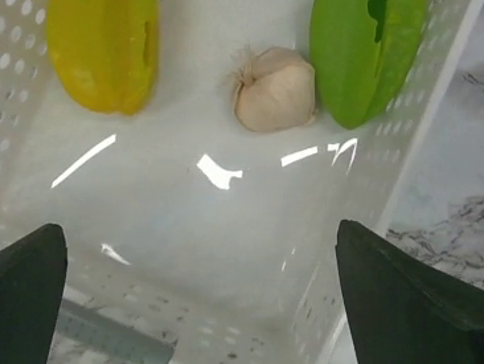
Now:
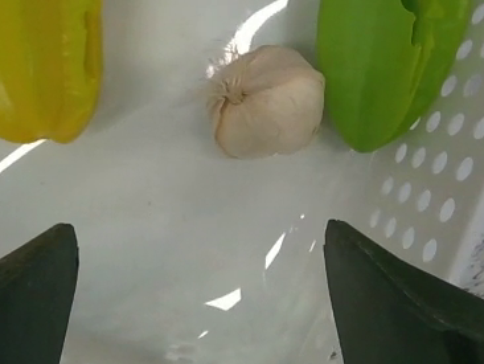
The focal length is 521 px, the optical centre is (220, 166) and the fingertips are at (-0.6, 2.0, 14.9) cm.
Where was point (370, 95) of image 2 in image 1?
[349, 83]
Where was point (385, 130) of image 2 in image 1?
[361, 108]
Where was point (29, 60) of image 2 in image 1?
[108, 53]
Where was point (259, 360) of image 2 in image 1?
[269, 300]
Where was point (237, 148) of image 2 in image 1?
[251, 121]
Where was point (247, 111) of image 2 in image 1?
[256, 91]
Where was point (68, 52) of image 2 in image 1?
[133, 48]
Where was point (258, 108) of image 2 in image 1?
[264, 88]
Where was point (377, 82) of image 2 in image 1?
[352, 71]
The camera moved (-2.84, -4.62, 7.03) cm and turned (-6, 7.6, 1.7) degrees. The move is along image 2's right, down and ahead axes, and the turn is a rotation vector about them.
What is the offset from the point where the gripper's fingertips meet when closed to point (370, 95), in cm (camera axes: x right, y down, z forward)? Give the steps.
In image 1: (349, 83)
Lens distortion: small
With the camera's turn undone = (349, 83) rotated by (6, -7.6, -1.7) degrees = (276, 26)
Parallax in x = 276 − 370 = -94 px
Pixels from centre = 276 − 220 = 56 px
Depth = (focal length × move right − pixels from centre × move ahead) / parallax = (521 × (-2.84) − 56 × 7.03) / (-94) = (-1479.64 − 393.68) / (-94) = -1873.32 / (-94) = 19.9 cm
Right of the camera = (x − centre x) × depth / focal length = (370 − 220) × 19.9 / 521 = 5.7 cm
Down from the camera = (y − centre y) × depth / focal length = (95 − 166) × 19.9 / 521 = -2.7 cm
Offset = (right, down, depth) − fingertips = (5.7, -2.7, 19.9) − (-0.6, 2.0, 14.9) = (6.3, -4.7, 5.0) cm
If I closed now, would that point be between the fingertips? no
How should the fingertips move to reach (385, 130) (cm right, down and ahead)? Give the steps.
In image 1: (361, 108)
Lens distortion: small
With the camera's turn undone = (361, 108) rotated by (6, -7.6, -1.7) degrees = (288, 51)
Parallax in x = 288 − 385 = -97 px
Pixels from centre = 288 − 220 = 68 px
Depth = (focal length × move right − pixels from centre × move ahead) / parallax = (521 × (-2.84) − 68 × 7.03) / (-97) = (-1479.64 − 478.04) / (-97) = -1957.68 / (-97) = 20.2 cm
Right of the camera = (x − centre x) × depth / focal length = (385 − 220) × 20.2 / 521 = 6.4 cm
Down from the camera = (y − centre y) × depth / focal length = (130 − 166) × 20.2 / 521 = -1.4 cm
Offset = (right, down, depth) − fingertips = (6.4, -1.4, 20.2) − (-0.6, 2.0, 14.9) = (7.0, -3.4, 5.3) cm
If I closed now, would that point be between the fingertips? no
